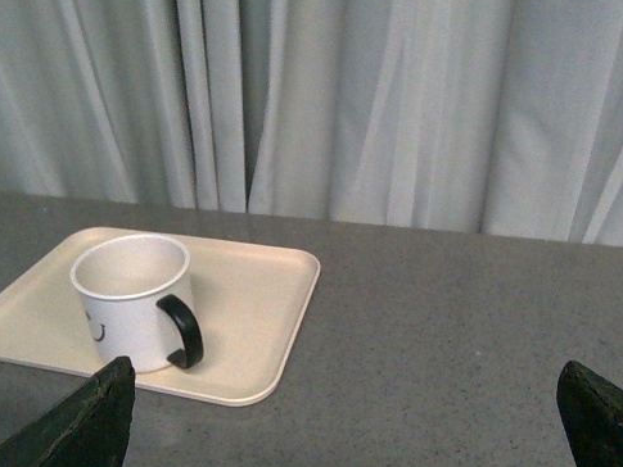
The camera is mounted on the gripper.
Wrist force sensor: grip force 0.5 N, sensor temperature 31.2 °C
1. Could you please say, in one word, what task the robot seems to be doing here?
Placing
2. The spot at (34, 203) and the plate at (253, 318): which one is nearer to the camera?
the plate at (253, 318)
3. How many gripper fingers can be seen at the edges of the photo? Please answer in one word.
Two
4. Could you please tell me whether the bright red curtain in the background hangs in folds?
It does, but it's pale grey, not red.
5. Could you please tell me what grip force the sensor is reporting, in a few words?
It reads 0.5 N.
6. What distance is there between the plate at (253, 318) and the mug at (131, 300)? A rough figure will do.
about 14 centimeters
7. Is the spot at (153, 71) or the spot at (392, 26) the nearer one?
the spot at (392, 26)
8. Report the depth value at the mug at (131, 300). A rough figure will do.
about 38 centimeters
